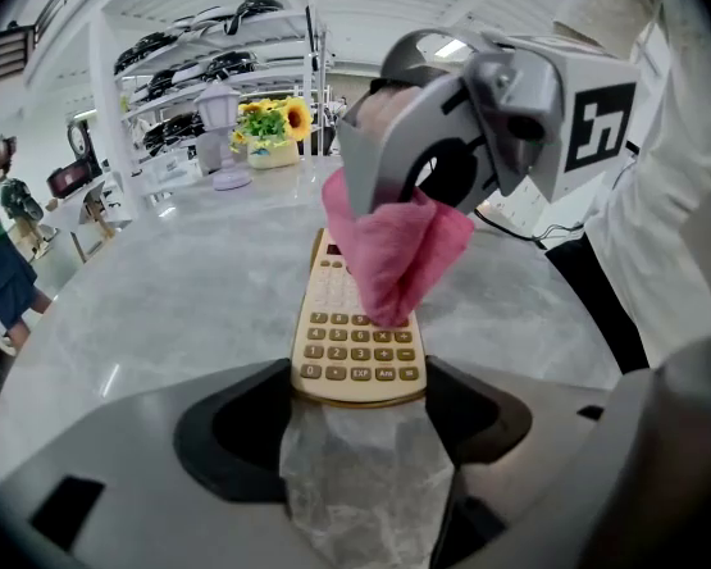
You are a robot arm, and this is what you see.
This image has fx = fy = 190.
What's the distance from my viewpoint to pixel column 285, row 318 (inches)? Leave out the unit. 5.4
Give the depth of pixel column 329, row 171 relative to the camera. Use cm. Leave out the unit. 39.7
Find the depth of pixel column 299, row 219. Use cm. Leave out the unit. 23.2
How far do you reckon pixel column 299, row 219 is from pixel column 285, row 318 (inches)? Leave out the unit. 5.7
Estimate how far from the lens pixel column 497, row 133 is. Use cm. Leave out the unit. 8.6
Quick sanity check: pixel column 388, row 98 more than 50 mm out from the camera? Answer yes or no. yes
